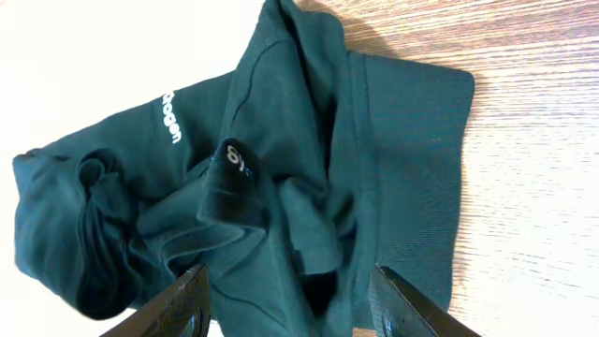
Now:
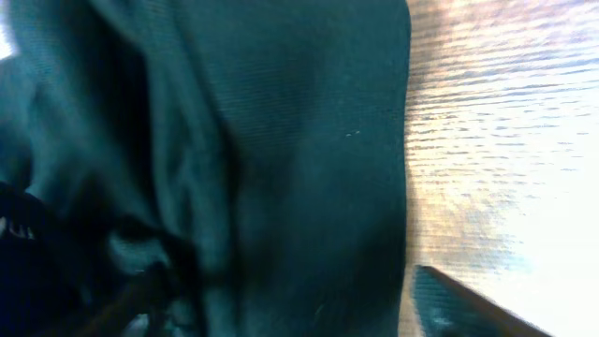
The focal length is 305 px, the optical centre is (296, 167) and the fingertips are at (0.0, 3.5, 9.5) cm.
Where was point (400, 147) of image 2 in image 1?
[460, 150]
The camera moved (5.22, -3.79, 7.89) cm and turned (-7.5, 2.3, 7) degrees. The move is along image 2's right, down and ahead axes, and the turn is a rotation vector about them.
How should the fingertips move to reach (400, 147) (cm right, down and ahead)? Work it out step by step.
Same point in image 1: (460, 150)
Lens distortion: small
Without the rotation = (460, 150) rotated by (7.5, -2.3, -7) degrees = (442, 91)
Parallax in y = 91 − 147 = -56 px
Pixels from centre = 91 − 167 = -76 px
Depth = (focal length × move down − pixels from centre × move ahead) ÷ parallax = (305 × (-3.79) − (-76) × 7.89) ÷ (-56) = (-1155.95 − (-599.64)) ÷ (-56) = -556.31 ÷ (-56) = 9.9 cm
Right of the camera = (x − centre x) × depth ÷ focal length = (400 − 296) × 9.9 ÷ 305 = 3.4 cm
Down from the camera = (y − centre y) × depth ÷ focal length = (147 − 167) × 9.9 ÷ 305 = -0.6 cm
Offset = (right, down, depth) − fingertips = (3.4, -0.6, 9.9) − (0.0, 3.5, 9.5) = (3.4, -4.1, 0.4) cm
Is that point where the fingertips would close? no
